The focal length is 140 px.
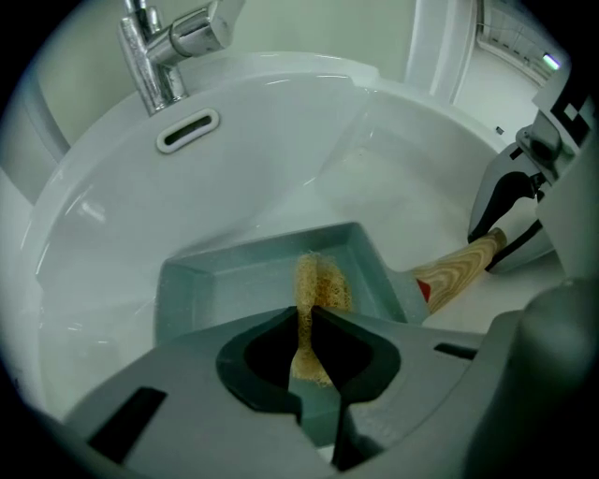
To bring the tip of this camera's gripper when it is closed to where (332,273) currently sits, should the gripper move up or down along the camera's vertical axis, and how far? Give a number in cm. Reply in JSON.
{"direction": "up", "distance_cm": 2.3}

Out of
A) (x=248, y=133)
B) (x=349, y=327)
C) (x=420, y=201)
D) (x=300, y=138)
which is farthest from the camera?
(x=420, y=201)

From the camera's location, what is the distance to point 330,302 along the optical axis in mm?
110

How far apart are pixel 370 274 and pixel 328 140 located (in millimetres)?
180

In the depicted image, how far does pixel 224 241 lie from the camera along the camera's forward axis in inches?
5.83

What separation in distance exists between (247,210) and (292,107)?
12.4 centimetres

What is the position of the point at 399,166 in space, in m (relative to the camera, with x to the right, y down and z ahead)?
(0.167, -0.122, 0.197)

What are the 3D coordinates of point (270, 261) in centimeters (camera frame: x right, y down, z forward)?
(-3.1, 2.3, 13.9)

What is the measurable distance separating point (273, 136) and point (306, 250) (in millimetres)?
123

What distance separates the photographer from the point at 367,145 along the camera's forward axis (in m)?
0.21

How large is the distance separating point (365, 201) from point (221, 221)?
0.18m

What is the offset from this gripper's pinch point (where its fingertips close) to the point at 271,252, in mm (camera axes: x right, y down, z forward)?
(-35, -40, 23)

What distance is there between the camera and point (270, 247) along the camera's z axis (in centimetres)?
12.8

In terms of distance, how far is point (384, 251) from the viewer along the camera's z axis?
145 millimetres

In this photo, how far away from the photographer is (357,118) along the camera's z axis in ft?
0.59

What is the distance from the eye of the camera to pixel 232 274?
13.3 cm

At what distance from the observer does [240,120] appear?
0.318ft

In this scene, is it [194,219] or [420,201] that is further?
[420,201]

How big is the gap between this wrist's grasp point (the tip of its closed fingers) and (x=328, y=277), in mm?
26

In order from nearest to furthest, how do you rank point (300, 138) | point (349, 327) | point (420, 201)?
point (349, 327) → point (300, 138) → point (420, 201)

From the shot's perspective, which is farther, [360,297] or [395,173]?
[395,173]

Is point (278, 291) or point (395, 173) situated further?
point (395, 173)

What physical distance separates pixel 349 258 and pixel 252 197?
12.2cm

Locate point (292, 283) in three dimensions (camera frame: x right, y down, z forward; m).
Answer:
(-0.008, 0.042, 0.128)

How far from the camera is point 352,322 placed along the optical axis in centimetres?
6.8

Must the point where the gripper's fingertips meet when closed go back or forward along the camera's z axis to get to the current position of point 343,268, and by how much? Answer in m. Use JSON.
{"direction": "forward", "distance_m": 0.025}

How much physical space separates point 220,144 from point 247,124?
1.21 inches
